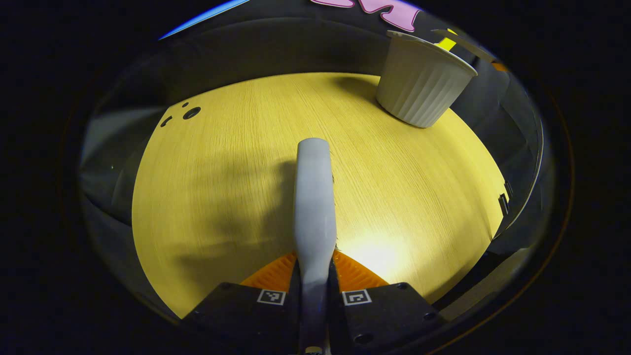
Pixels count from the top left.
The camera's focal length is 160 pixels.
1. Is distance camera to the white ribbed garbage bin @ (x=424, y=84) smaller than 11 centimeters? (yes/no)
No.
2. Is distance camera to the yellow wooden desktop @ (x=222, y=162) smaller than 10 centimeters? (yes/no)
No.
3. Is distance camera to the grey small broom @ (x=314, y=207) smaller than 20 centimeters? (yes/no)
Yes.
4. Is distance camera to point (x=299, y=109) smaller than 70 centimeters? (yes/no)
Yes.
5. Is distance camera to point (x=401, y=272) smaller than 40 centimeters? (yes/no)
Yes.
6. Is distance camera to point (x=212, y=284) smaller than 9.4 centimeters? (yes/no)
No.
